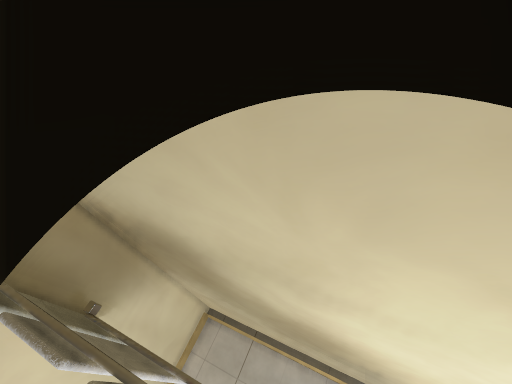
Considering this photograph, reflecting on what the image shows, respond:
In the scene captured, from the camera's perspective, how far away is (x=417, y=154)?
0.256 metres

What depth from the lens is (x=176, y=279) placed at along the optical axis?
1919 millimetres

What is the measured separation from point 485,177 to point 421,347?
68.2 cm

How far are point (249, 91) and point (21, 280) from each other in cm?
145.4

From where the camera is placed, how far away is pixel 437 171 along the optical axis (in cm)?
26.2

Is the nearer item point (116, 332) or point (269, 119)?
point (269, 119)

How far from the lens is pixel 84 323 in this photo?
1.138m

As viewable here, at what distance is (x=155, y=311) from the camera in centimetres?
186.9

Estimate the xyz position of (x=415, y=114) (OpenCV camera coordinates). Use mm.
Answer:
(132, -64, 226)

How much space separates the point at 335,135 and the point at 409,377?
128.6 centimetres

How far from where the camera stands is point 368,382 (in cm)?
186.3

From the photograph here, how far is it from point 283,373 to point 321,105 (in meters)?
2.420

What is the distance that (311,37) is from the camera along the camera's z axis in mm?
23

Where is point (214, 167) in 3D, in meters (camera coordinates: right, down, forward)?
(-0.067, -0.039, 0.440)

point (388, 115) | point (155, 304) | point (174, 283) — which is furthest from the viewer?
point (174, 283)

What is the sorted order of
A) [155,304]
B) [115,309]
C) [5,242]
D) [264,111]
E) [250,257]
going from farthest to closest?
[155,304]
[115,309]
[250,257]
[264,111]
[5,242]

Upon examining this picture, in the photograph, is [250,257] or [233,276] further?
[233,276]

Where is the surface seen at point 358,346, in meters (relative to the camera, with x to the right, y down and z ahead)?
(0.398, 0.600, 1.063)

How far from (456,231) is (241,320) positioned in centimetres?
220.5

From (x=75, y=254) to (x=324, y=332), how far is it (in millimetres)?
1159

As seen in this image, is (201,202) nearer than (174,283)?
Yes

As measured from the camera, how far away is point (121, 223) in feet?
3.785

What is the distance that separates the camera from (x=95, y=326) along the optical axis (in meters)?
1.203
